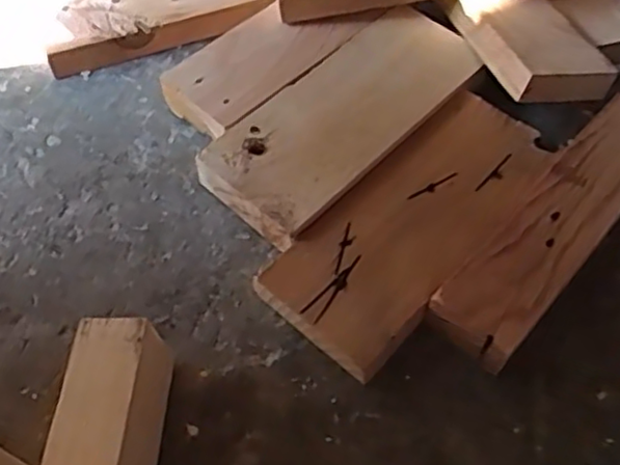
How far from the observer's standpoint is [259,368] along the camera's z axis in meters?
0.370

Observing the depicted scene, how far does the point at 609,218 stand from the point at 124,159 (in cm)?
30.3

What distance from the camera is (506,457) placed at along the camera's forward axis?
13.71 inches

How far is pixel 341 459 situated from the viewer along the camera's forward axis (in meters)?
0.344

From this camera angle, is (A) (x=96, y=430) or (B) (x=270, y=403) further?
(B) (x=270, y=403)

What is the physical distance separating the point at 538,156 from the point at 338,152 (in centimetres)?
12.7

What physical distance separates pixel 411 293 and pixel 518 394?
7.9 centimetres

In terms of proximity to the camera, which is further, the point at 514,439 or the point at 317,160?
the point at 317,160

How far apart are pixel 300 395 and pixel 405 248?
0.333ft

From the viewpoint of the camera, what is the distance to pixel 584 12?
51.8cm

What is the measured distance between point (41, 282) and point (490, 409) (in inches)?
10.39

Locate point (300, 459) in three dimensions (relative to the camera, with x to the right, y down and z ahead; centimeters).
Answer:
(-0.5, 11.5, 34.3)

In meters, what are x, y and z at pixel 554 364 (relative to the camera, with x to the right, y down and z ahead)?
(0.135, 0.073, 0.379)

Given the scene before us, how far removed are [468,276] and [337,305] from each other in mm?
73

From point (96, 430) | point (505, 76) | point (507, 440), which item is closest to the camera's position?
point (96, 430)

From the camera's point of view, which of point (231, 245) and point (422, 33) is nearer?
point (231, 245)

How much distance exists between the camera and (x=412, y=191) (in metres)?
0.415

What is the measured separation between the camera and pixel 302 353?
0.376 meters

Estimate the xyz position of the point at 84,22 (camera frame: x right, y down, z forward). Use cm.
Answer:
(-16.4, -15.3, 49.2)

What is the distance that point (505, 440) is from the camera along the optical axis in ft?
1.159

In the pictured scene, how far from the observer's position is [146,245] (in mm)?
413

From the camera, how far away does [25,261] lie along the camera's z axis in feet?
1.329

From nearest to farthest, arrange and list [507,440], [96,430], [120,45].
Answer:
[96,430] < [507,440] < [120,45]
